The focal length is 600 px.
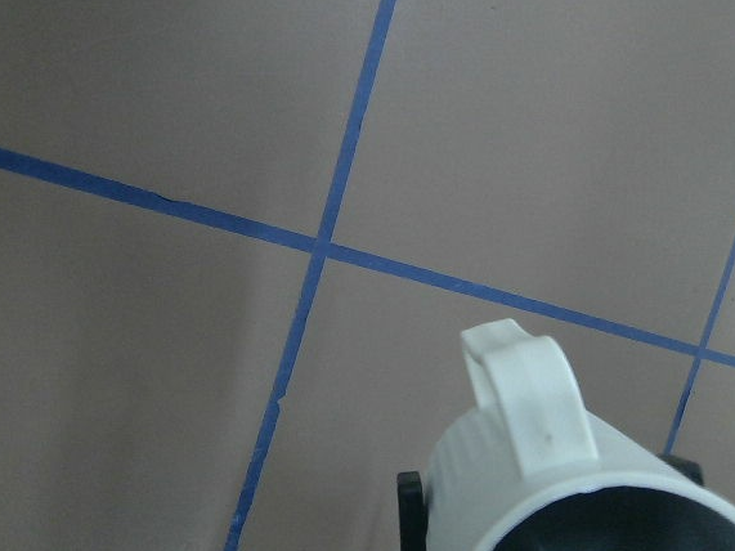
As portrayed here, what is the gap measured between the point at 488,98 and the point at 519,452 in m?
0.314

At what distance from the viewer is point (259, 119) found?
35.1 centimetres

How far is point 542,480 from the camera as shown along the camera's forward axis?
0.142 meters

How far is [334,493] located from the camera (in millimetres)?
416

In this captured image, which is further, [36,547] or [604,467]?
[36,547]

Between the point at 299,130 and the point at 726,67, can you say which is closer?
the point at 299,130

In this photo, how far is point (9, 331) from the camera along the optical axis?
1.043 feet

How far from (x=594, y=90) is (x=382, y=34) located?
0.578 ft

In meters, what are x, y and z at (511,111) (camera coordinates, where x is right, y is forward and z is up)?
(0.101, 0.419, 0.115)

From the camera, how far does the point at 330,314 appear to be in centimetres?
39.1

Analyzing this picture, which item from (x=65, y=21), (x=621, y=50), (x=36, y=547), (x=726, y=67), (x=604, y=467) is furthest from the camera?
(x=726, y=67)

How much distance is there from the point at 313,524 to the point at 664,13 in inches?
18.25

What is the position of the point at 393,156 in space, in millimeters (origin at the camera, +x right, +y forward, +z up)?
(17, 389, 77)

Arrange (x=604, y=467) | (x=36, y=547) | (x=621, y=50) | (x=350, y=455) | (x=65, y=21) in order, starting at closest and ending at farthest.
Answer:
(x=604, y=467) → (x=65, y=21) → (x=36, y=547) → (x=350, y=455) → (x=621, y=50)

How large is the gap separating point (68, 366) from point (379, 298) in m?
0.189

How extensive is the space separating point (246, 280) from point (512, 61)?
0.235 meters

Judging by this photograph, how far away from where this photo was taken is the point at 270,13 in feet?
1.125

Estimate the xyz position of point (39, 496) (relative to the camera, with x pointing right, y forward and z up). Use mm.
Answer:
(-184, 338, -124)

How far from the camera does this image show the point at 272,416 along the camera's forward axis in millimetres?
386

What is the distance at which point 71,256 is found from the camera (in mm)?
324

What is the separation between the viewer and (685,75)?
47.9cm

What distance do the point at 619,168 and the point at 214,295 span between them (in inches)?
12.81

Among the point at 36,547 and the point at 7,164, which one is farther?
the point at 36,547
